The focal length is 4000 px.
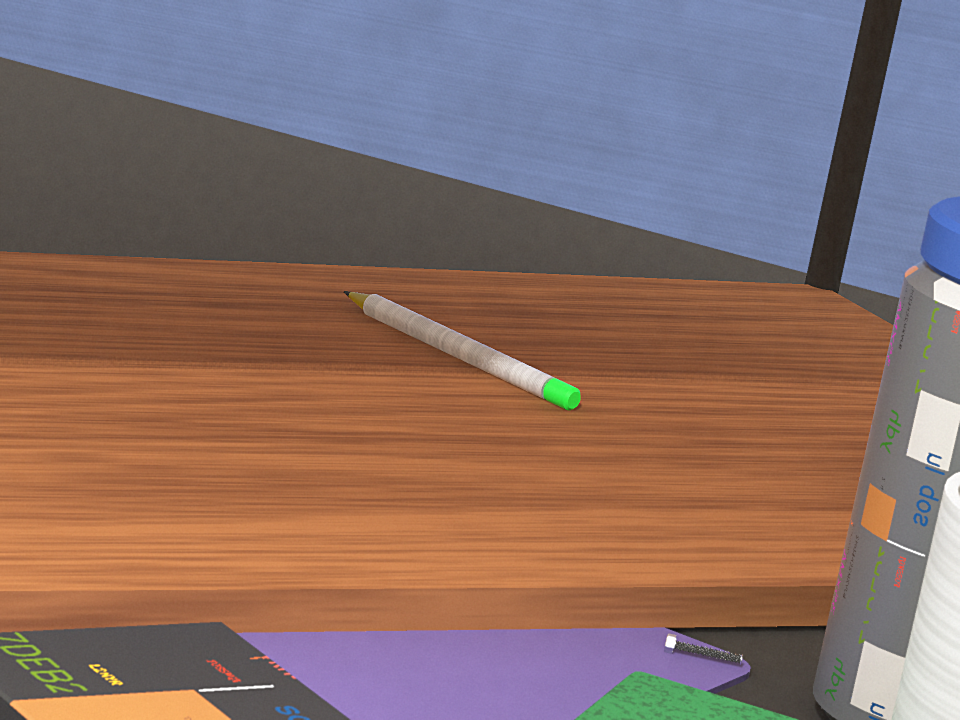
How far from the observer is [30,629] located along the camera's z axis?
1020 mm

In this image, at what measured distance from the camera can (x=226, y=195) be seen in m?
1.51

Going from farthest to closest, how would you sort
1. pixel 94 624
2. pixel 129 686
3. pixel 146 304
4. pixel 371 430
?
pixel 146 304 → pixel 371 430 → pixel 94 624 → pixel 129 686

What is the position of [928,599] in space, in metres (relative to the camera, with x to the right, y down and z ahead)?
(0.104, 0.055, 0.923)

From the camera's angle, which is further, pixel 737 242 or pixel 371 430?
pixel 737 242

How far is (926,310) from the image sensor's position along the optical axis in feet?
3.38

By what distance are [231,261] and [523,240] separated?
19.5cm

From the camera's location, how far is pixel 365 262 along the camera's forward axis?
145.4cm

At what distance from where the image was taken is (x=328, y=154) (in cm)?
160.9

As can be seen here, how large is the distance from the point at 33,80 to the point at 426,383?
0.42 meters

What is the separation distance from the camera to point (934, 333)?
102.9 cm

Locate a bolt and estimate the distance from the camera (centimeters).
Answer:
(699, 650), 109.8 centimeters

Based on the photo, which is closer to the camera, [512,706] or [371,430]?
[512,706]

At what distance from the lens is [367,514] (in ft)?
3.70

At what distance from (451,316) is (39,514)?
0.30 meters

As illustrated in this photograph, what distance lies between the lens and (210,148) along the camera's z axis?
5.186 ft

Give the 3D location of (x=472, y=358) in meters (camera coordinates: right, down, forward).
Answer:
(-0.002, 0.000, 1.291)

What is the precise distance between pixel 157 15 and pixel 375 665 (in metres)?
2.59
